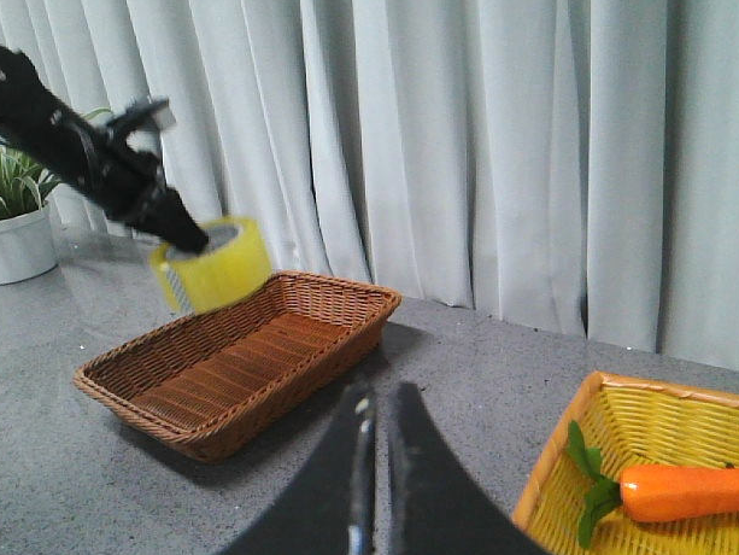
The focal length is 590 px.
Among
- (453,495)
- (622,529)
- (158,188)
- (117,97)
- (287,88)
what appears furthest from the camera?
(117,97)

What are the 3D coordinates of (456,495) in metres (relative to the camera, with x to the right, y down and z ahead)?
(0.011, 0.028, 0.076)

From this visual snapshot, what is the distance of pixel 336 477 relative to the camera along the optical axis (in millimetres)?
80

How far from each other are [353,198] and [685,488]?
1.969 feet

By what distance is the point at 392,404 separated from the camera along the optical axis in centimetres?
10.1

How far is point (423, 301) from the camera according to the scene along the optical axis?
878mm

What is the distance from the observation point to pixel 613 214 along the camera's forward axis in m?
0.639

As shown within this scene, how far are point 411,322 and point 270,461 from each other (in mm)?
306

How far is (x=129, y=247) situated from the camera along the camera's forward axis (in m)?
1.306

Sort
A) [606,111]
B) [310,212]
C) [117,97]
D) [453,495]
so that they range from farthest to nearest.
[117,97] → [310,212] → [606,111] → [453,495]

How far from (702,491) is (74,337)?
0.842m

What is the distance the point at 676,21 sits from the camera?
0.572 meters

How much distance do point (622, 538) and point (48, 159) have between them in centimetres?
54.6

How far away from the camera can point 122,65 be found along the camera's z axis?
1099 millimetres

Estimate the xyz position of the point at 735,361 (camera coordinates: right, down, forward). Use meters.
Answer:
(0.390, 0.089, 0.633)

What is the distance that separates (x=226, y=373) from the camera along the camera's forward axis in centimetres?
73.0

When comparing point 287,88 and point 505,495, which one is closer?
point 505,495

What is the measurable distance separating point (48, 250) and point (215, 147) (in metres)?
0.426

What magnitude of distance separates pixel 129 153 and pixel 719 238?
0.581 m

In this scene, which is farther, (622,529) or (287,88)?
(287,88)

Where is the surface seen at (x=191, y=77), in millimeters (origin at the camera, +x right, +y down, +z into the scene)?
(-312, -349, 1033)

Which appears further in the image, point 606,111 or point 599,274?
point 599,274

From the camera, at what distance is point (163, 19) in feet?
3.245
